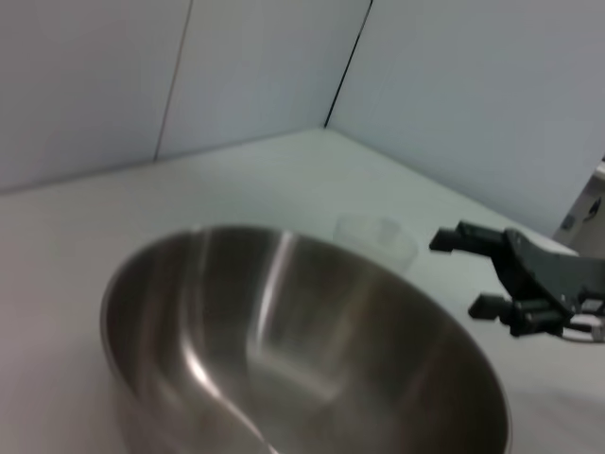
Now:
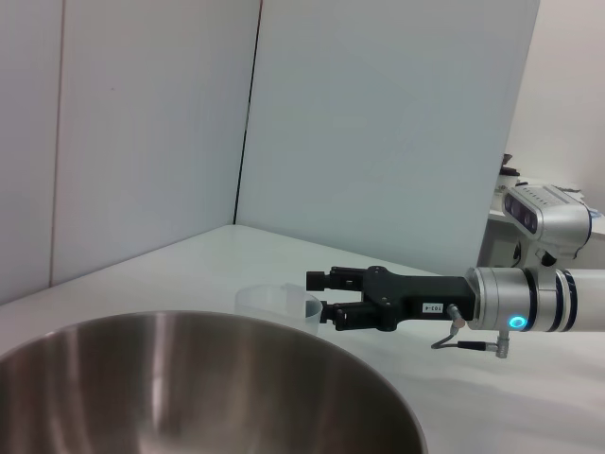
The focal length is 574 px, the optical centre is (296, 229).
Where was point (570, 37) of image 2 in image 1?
out of view
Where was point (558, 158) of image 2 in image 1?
out of view
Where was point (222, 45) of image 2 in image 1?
out of view
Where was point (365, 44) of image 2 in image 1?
out of view
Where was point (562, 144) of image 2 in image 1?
out of view
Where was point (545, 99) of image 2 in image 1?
out of view
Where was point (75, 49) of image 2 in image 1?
out of view
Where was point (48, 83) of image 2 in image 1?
out of view
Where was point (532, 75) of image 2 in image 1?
out of view
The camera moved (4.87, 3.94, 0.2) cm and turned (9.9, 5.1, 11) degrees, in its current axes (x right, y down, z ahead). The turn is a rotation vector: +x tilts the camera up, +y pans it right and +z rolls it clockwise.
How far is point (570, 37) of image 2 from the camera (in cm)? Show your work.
Match in image 1: out of view, so can't triangulate
Depth ≈ 244.1 cm
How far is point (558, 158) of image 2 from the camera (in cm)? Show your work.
Match in image 1: out of view, so can't triangulate
Depth ≈ 255.6 cm
